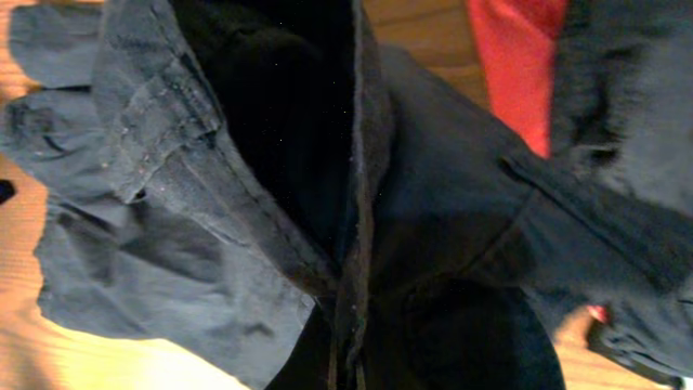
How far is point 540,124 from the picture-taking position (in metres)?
0.238

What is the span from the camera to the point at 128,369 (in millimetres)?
412

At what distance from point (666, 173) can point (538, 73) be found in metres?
0.095

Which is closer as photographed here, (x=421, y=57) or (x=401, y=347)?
(x=401, y=347)

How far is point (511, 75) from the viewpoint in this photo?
0.239 meters

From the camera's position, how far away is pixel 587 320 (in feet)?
0.951

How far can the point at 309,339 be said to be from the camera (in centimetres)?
7.0

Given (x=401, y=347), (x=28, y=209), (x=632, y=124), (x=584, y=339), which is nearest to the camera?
(x=401, y=347)

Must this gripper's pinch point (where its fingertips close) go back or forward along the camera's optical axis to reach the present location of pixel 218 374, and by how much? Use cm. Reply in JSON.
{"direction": "forward", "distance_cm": 29.1}

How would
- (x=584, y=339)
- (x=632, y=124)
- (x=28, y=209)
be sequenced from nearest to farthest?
(x=632, y=124)
(x=584, y=339)
(x=28, y=209)

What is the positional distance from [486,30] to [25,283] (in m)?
0.531

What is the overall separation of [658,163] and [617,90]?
4.8 centimetres

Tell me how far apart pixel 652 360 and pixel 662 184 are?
13.2 cm

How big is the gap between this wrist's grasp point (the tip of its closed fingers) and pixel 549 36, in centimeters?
22.8

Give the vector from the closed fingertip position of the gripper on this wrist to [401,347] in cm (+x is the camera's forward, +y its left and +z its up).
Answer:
(-2.7, -1.1, 0.5)

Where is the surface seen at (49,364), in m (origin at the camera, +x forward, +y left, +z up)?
(0.432, 0.364, -0.212)

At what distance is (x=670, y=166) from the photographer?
0.201m

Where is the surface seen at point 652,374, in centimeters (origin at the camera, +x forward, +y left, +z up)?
(27.1, -24.0, -14.0)

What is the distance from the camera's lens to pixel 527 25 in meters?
0.226

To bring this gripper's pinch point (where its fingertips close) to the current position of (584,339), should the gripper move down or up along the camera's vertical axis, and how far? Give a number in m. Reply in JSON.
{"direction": "down", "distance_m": 0.089}

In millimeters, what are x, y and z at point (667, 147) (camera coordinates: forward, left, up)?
(198, -185, 26)

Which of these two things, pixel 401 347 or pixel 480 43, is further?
pixel 480 43

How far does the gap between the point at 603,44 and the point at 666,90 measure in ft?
0.134

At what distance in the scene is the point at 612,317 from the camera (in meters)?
0.244

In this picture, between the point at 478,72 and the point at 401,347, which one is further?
the point at 478,72

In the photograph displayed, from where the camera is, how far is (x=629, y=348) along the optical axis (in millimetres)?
244

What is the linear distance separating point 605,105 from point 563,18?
0.193ft
